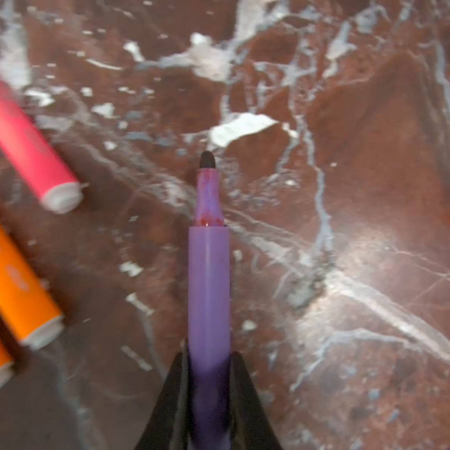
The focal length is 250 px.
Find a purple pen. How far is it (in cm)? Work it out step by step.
Pixel: (205, 374)
Opposite edges: (188, 300), (229, 300)
Span in the image = 229 - 188 = 41 px
Actual span ≈ 1.4 cm
Distance = focal length × actual span / span in the image = 250 × 1.4 / 41 = 8.5 cm
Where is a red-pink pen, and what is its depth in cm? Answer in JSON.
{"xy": [42, 169], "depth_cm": 10.2}
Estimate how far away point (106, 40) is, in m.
0.116
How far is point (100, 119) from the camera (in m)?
0.115
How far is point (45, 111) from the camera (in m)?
0.117
